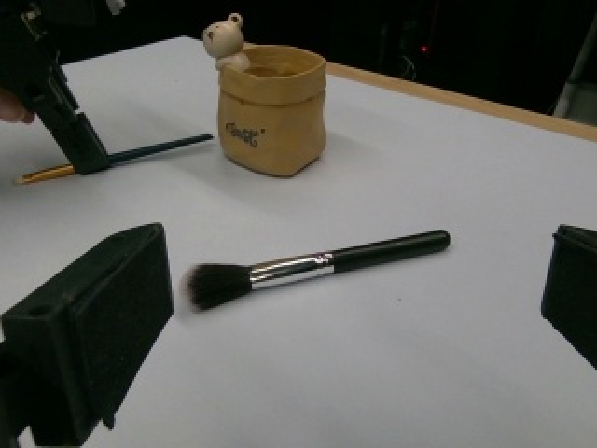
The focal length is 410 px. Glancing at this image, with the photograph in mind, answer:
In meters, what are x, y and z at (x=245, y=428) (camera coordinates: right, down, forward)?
(-0.021, 0.081, 0.161)

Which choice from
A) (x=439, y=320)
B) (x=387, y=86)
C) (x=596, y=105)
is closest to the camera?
(x=439, y=320)

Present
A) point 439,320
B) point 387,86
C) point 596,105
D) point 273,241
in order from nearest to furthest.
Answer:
point 439,320 → point 273,241 → point 387,86 → point 596,105

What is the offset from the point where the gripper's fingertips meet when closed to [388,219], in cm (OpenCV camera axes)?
(4.5, -1.0, 15.5)

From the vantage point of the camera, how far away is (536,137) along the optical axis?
1.168 feet

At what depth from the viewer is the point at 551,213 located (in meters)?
0.27

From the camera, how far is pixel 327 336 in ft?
0.64

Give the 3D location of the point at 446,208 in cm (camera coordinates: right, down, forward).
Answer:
(10.3, -1.1, 27.5)

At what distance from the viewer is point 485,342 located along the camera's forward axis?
0.19 m

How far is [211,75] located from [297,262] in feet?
1.18

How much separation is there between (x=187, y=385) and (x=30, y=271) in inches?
4.99

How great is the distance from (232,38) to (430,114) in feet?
0.71

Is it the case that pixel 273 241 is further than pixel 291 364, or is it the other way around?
pixel 273 241

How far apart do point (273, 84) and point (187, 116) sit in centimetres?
16.8

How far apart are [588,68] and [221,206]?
1.59m

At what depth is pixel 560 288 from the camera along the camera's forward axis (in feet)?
0.28

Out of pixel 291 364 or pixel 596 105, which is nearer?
pixel 291 364

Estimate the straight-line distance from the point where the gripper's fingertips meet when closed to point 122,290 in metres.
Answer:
0.06

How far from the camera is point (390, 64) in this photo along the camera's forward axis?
1.86 meters

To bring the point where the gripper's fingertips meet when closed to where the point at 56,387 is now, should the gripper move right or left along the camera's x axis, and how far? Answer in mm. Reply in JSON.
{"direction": "left", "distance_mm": 50}

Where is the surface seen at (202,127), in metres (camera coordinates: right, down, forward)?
(-0.089, -0.089, 0.382)

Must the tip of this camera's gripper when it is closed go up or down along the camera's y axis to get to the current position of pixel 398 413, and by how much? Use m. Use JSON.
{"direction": "down", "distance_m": 0.071}

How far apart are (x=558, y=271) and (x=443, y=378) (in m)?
0.10

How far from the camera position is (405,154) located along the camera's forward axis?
337 millimetres

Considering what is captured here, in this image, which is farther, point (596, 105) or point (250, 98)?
point (596, 105)

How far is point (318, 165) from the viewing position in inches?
12.77

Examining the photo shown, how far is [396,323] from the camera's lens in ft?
0.65
